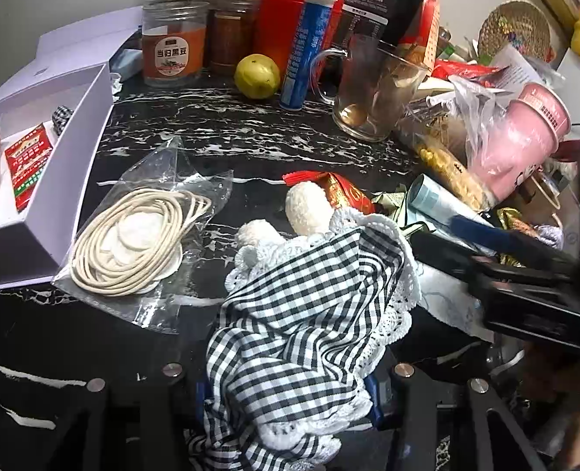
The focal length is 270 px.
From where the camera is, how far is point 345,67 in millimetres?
237

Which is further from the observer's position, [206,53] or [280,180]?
[206,53]

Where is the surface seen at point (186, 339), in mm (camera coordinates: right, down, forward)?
(-56, 55, 129)

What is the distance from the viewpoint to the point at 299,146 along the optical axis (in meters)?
0.25

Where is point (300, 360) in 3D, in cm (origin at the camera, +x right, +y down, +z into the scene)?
(0.3, 3.4, 6.7)

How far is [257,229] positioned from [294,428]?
7.5 centimetres

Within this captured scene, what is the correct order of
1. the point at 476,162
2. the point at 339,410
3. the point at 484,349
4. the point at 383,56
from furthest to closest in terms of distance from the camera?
the point at 476,162
the point at 383,56
the point at 484,349
the point at 339,410

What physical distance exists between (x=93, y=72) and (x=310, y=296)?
315 millimetres

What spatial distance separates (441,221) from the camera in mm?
226

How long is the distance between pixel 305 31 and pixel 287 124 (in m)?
0.11

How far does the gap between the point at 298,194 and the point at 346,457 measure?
5.56 inches

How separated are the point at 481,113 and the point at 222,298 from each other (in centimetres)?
29.3

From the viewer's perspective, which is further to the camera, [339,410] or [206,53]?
[206,53]

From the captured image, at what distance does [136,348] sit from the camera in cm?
11.8

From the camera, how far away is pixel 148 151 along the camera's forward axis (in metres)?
0.20

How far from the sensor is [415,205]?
0.742 ft

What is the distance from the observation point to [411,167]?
28.2 centimetres

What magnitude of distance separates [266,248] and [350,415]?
62mm

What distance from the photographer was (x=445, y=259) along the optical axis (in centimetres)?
12.7

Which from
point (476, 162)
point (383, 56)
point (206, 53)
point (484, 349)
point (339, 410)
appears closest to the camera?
point (339, 410)

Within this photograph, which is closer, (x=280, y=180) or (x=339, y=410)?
(x=339, y=410)

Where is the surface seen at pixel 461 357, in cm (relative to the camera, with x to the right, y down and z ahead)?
(13.1, 9.0, 15.6)

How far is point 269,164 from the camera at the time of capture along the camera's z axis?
224mm
